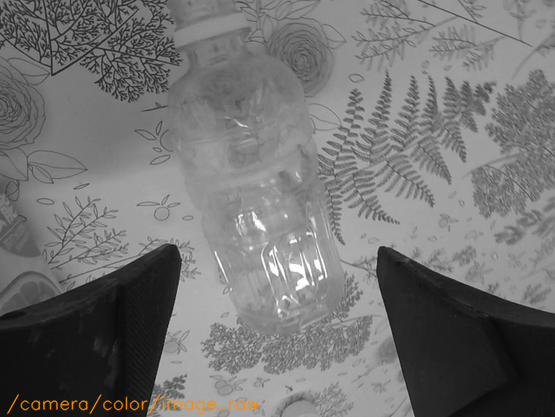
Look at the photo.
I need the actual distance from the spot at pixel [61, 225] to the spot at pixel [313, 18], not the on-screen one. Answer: 17.2 centimeters
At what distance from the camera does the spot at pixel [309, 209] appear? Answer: 21.4 centimeters
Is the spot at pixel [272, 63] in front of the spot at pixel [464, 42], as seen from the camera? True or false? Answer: True
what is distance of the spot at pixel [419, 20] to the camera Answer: 19.4 centimeters
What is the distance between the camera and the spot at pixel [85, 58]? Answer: 15.6 centimeters
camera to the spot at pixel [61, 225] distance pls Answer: 17.8 centimeters
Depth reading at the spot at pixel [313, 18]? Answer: 17.7 centimeters
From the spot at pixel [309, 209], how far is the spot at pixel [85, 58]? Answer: 14.2 centimeters
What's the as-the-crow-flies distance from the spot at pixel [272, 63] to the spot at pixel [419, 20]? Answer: 9.3 centimeters
